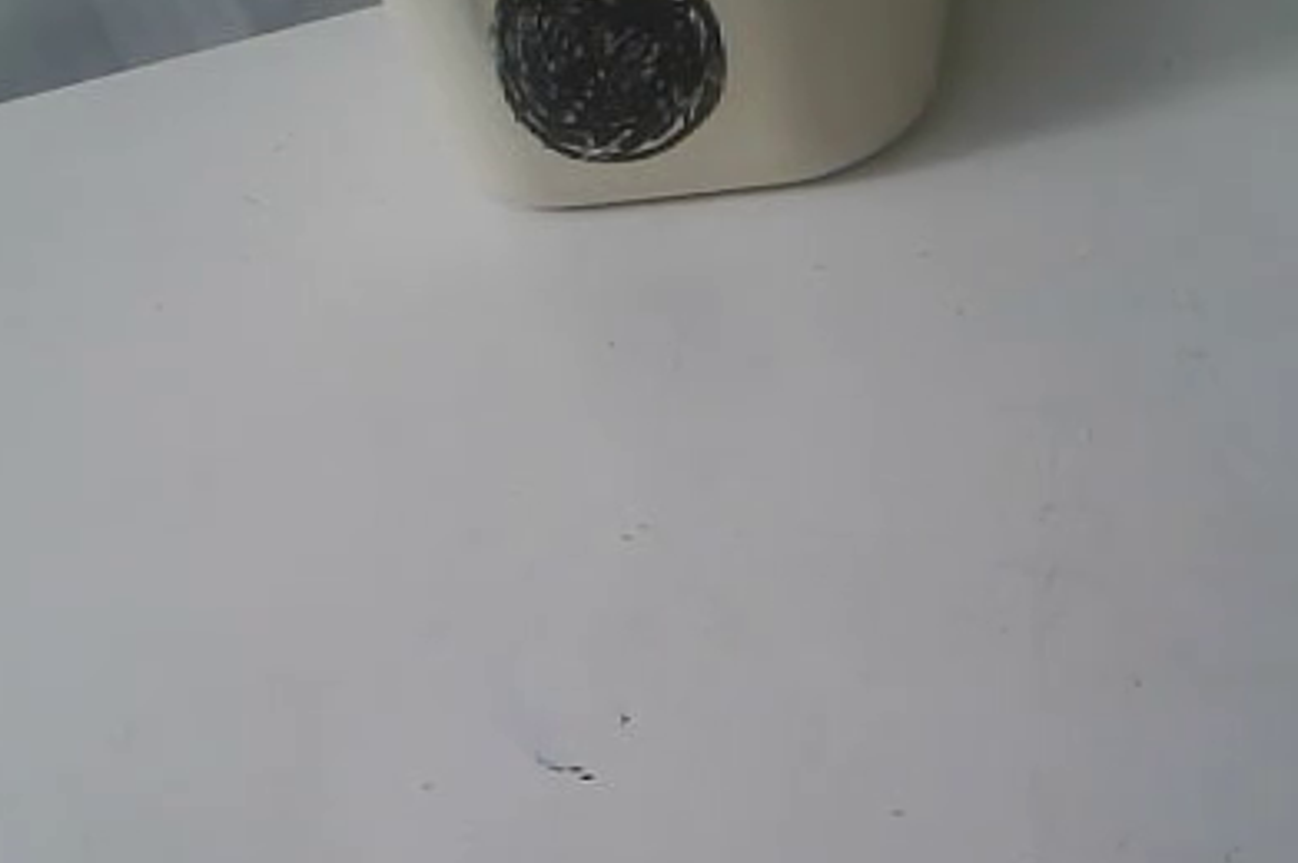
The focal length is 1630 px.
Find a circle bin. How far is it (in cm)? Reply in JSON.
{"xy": [642, 31], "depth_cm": 45.1}
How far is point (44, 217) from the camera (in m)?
0.60
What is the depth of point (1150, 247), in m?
0.42
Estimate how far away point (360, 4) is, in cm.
74.6
